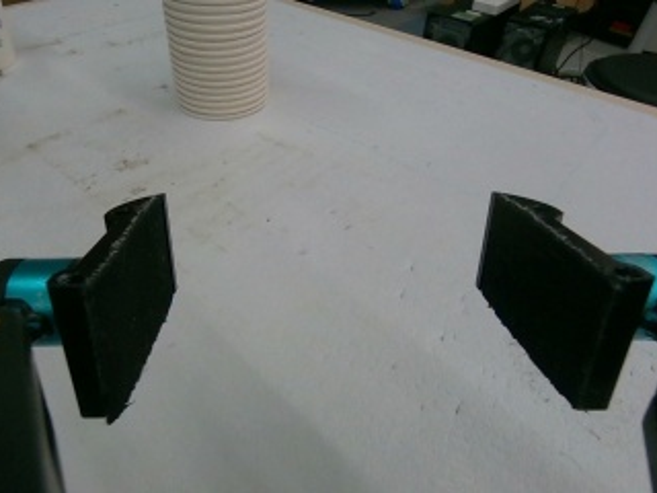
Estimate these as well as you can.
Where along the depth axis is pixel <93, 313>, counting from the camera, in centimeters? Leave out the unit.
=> 7.0
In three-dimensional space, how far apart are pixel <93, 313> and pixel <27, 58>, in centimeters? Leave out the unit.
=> 43.9
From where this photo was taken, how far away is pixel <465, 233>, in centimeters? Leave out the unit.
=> 25.2
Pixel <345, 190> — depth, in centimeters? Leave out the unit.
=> 27.3
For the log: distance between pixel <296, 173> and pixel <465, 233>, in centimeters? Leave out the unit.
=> 10.7
